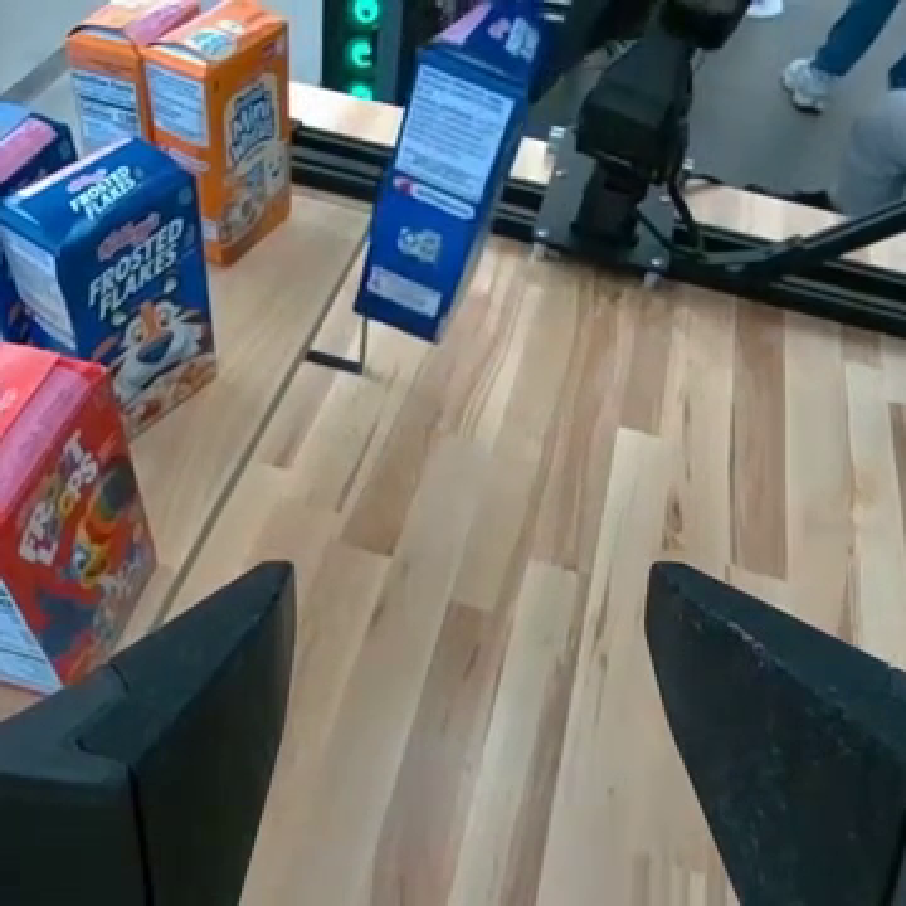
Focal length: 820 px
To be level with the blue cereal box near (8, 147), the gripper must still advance 262 mm.
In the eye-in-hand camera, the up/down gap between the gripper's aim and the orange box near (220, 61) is 104 mm up.
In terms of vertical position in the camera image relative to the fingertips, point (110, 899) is further down.
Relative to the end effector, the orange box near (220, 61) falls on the left.
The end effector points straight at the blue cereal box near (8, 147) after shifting 177 mm left and 63 mm up.
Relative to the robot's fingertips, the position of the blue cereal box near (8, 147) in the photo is higher.
